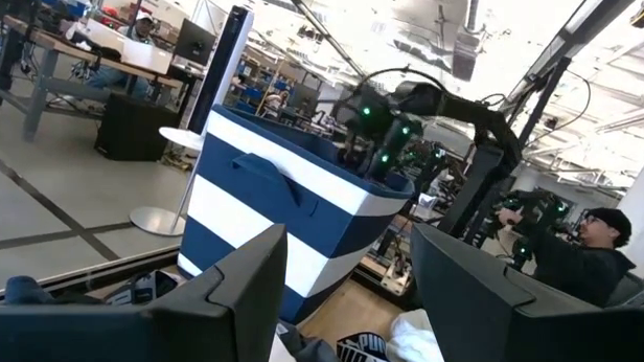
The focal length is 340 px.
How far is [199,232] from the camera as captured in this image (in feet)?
1.66

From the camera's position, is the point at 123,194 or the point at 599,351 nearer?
the point at 599,351

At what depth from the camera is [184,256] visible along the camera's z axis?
1.716ft

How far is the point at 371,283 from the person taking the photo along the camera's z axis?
2.570 ft

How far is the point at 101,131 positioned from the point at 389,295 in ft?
11.58

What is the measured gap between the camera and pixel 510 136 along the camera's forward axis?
66.1cm

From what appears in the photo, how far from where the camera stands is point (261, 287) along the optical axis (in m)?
0.07

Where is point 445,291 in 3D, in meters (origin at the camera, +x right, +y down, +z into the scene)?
(0.030, 0.027, 0.082)

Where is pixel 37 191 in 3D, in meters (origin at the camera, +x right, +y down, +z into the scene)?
(-1.897, 0.073, 2.230)

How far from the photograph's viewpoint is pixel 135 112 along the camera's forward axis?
326.9cm

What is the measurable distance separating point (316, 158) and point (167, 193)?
10.026 ft

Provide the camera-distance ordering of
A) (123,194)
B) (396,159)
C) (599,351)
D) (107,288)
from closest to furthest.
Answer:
(599,351), (107,288), (396,159), (123,194)

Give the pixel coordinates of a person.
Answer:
(603, 251)

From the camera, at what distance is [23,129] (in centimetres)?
300.2

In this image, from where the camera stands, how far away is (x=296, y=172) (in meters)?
0.42

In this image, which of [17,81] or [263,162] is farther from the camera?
[17,81]

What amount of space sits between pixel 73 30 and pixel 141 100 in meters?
0.79

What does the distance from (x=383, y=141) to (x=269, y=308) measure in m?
0.52
